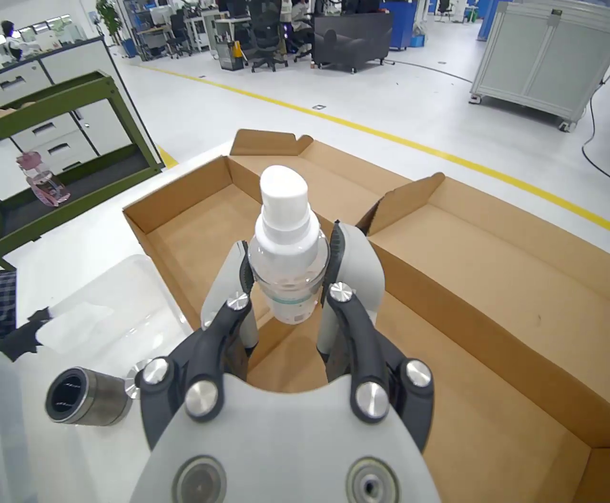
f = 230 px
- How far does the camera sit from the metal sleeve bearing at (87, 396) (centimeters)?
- 20.0 cm
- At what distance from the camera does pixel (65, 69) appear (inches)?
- 44.1 in
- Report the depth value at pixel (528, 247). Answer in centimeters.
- 30.9 cm
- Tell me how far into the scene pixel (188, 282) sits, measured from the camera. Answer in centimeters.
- 34.4 cm
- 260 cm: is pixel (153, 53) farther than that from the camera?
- yes
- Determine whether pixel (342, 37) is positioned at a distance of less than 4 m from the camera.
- yes
